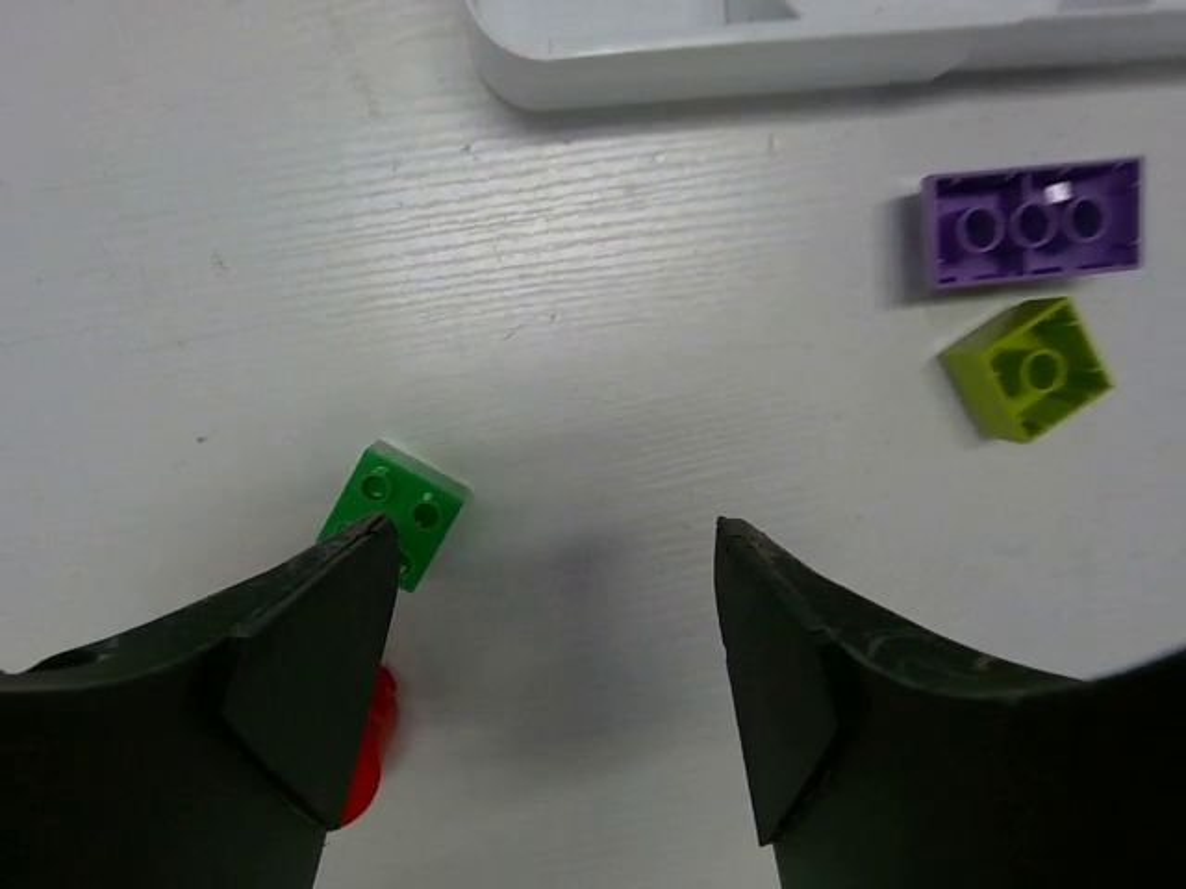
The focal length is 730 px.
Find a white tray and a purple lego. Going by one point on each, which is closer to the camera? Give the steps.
White tray: at (549, 54), depth ≈ 17.0 cm
Purple lego: at (1023, 223), depth ≈ 21.2 cm
Comparison: 17.0 < 21.2
Answer: white tray
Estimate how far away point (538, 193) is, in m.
0.21
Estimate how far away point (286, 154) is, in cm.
20.7
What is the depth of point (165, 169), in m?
0.20
